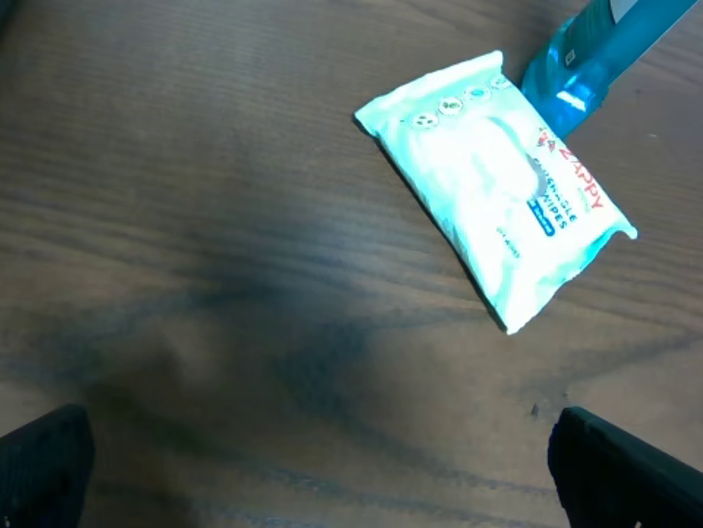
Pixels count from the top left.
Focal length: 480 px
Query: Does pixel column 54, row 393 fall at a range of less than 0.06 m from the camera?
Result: no
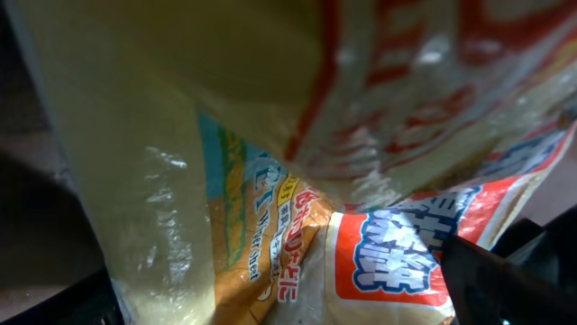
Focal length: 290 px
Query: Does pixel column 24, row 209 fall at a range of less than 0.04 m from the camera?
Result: no
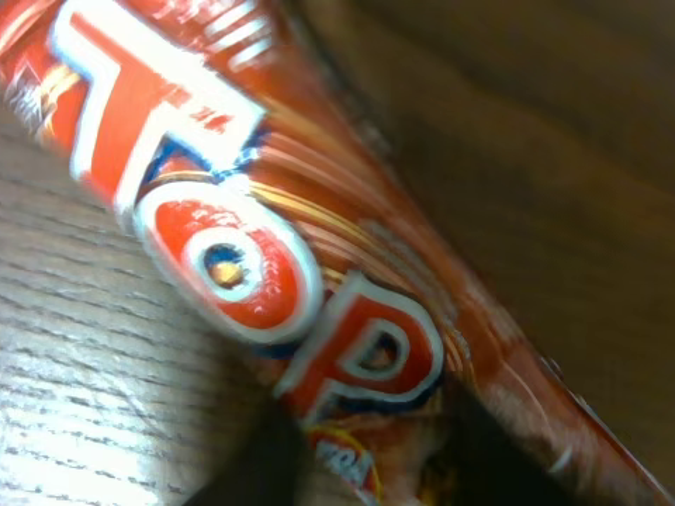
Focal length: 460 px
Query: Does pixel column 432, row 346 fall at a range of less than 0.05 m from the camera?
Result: no
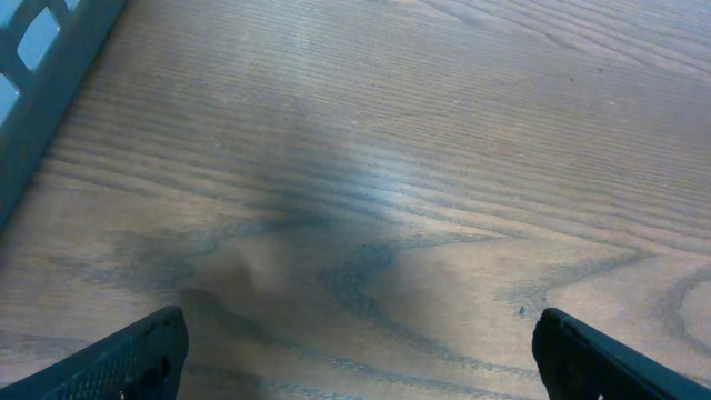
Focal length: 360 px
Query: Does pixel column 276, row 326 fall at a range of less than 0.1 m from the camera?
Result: no
